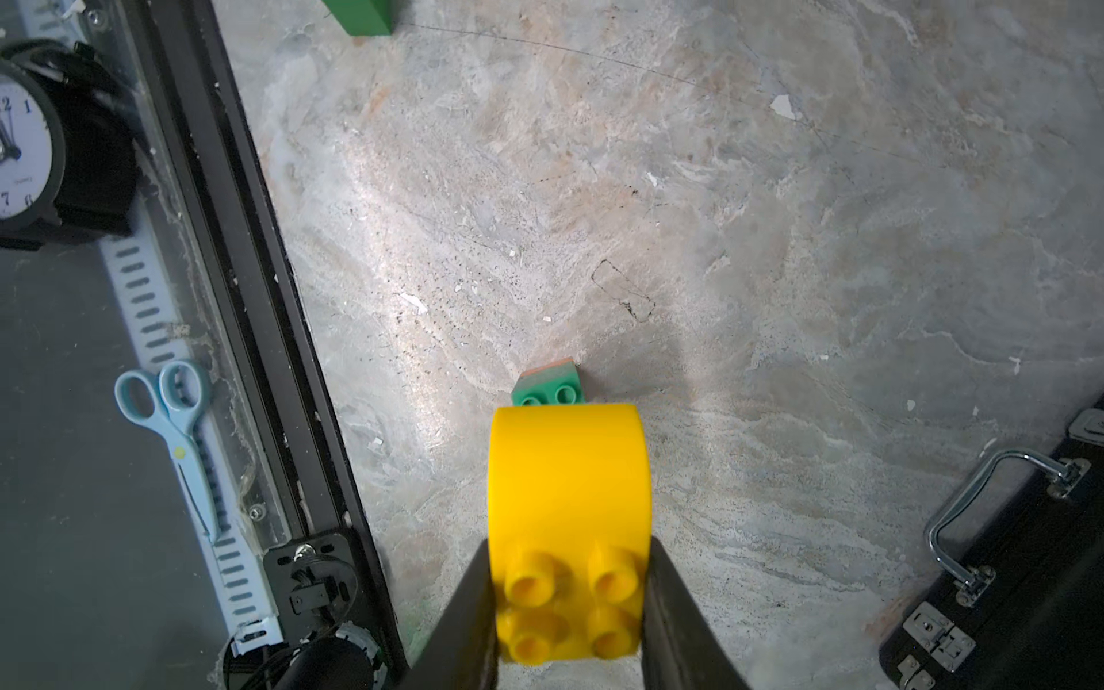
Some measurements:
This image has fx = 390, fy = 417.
grip width for the yellow round-topped brick @ (569, 480): 32 mm
the metal handle @ (983, 576) range from camera: 302 mm
distance from camera to the yellow round-topped brick @ (569, 480): 77 mm
